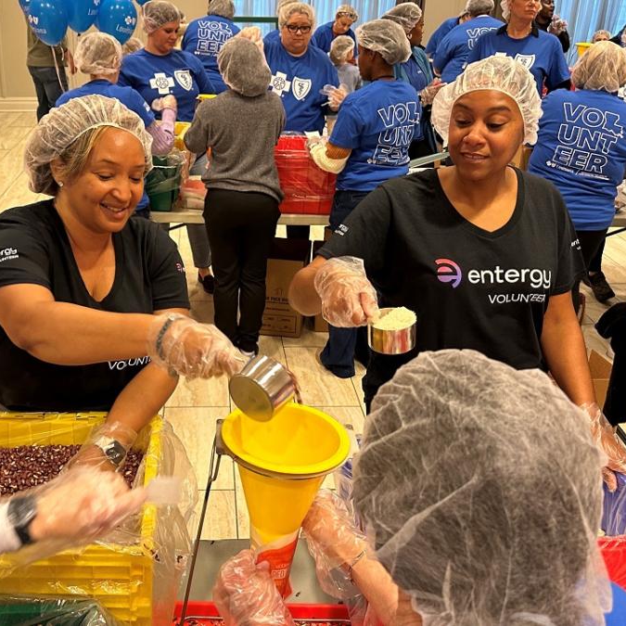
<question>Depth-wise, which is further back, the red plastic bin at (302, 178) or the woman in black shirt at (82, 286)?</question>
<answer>The red plastic bin is deeper.</answer>
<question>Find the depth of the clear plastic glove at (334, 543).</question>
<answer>It's 125 cm away.</answer>
